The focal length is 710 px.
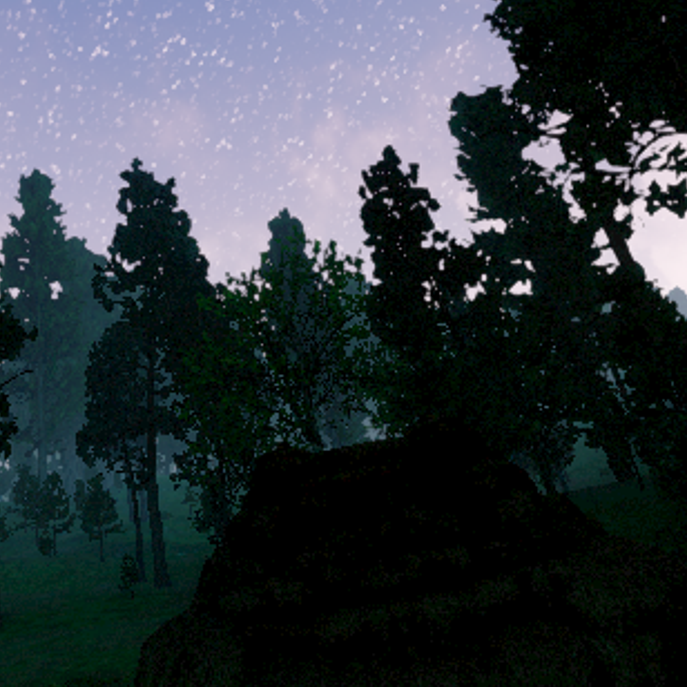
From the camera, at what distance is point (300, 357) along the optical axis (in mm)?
55350

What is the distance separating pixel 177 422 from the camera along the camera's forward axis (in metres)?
69.4

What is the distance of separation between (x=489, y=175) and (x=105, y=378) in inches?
1743

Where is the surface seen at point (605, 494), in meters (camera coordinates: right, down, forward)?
(17.77, 9.87, 56.17)

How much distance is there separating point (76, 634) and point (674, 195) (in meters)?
44.0

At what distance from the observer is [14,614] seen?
197 feet

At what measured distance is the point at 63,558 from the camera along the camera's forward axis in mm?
80375

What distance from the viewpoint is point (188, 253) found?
7698 centimetres

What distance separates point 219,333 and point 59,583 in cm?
2961

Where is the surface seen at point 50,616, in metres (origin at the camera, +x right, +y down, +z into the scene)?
(-23.85, 21.65, 58.99)

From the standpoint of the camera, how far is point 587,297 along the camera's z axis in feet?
228

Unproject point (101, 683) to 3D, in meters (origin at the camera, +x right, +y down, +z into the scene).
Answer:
(-11.23, 15.21, 34.26)

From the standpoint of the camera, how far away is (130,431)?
230ft

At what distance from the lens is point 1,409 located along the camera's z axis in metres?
56.0

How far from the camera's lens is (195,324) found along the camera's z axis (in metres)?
67.7

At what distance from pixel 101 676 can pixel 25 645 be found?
15.7 metres
